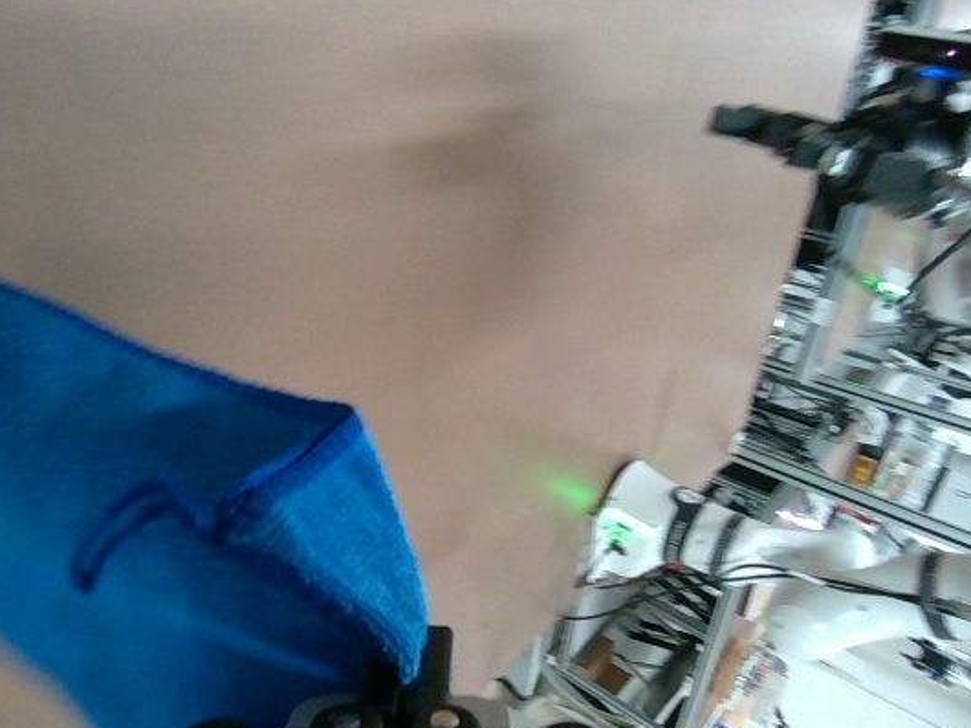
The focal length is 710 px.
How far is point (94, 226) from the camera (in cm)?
39.9
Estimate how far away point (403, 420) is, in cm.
68.6
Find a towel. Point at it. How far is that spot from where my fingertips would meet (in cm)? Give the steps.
Where the fingertips would meet: at (411, 694), depth ≈ 16.4 cm
Towel: at (163, 529), depth ≈ 15.5 cm
Forward = object depth - fingertip depth = 15.5 - 16.4 = -0.9 cm
Right of the fingertips ≈ -5.4 cm
Down from the fingertips ≈ -4.0 cm
Distance = √(forward² + right² + down²) = √((-0.9)² + (-5.4)² + (-4.0)²) = 6.8 cm
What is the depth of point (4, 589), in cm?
16.9
